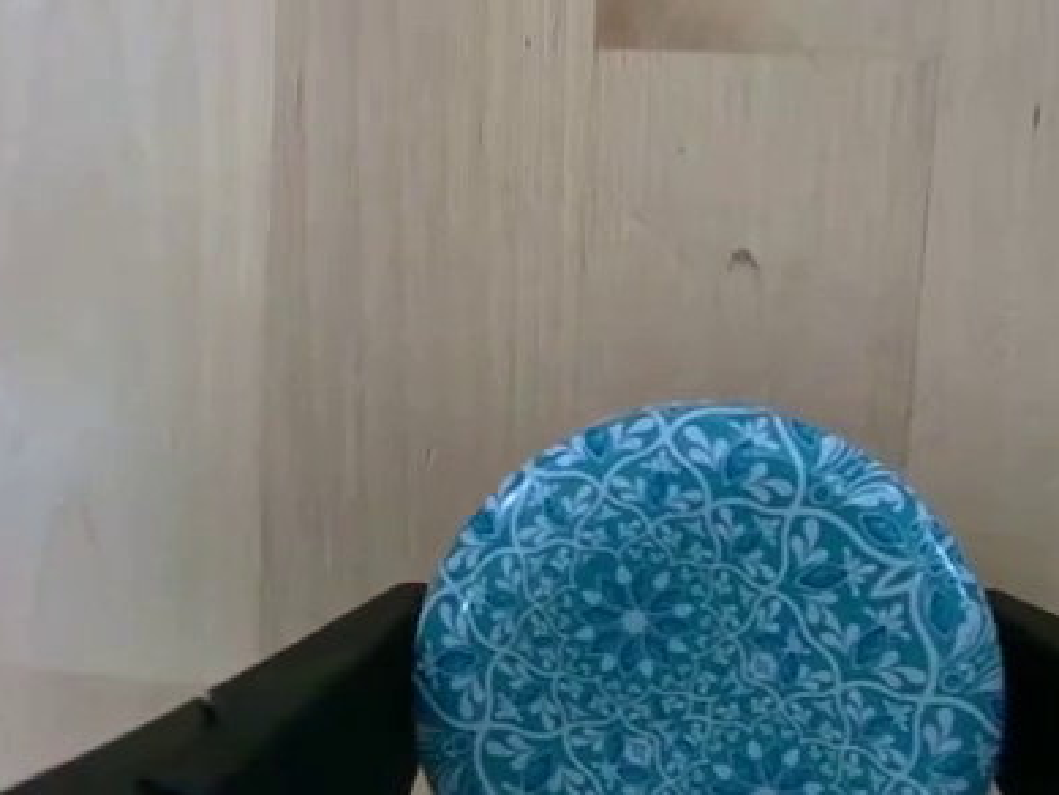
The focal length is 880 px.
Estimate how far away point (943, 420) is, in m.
0.124
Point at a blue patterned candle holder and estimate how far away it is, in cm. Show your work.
Position in the image: (711, 673)
Endpoints: (417, 687), (1000, 687)
Size in the image = 1000 - 417 = 583 px
Actual size ~ 5.9 cm
Distance from the camera = focal length * actual size / size in the image = 880 * 5.9 / 583 = 8.9 cm
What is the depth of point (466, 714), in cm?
9.1
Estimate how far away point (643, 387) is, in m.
0.127
